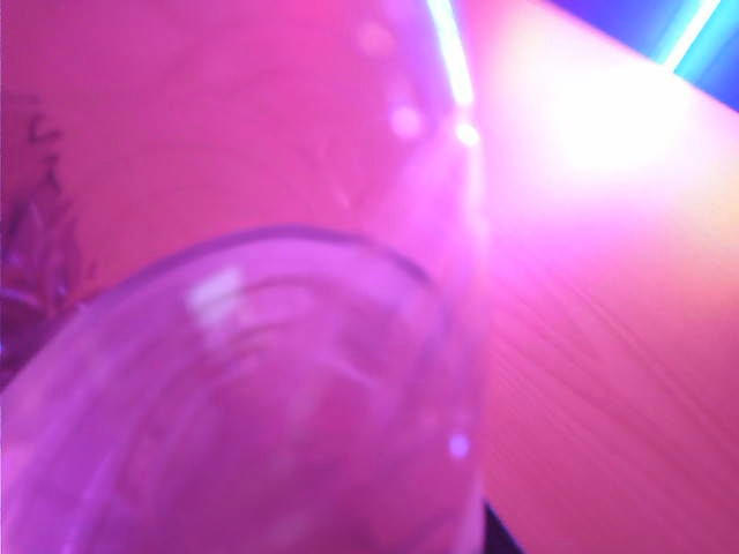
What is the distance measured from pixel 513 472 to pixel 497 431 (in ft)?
0.06

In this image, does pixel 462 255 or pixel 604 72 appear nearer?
pixel 462 255

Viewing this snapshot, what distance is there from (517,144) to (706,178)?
155 millimetres

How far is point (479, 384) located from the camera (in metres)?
0.26

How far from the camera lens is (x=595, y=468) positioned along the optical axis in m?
0.24

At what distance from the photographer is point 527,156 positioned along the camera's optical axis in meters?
0.39

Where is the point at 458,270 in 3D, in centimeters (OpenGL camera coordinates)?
(4.7, 0.3, -30.0)

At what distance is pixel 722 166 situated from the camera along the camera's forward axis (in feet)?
1.41

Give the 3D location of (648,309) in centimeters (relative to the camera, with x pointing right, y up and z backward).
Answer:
(15.9, -2.0, -30.8)

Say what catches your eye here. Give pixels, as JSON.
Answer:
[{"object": "bottle", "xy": [254, 392]}]

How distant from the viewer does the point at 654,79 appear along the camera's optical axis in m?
0.51

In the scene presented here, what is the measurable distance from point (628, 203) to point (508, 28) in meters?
0.25

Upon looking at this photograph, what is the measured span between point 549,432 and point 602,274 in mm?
119

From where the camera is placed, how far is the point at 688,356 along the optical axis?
29.1 centimetres

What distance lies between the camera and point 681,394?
0.27m

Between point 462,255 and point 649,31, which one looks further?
point 649,31

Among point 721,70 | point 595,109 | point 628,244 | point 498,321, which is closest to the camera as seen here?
point 498,321

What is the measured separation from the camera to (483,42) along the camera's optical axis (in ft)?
1.63
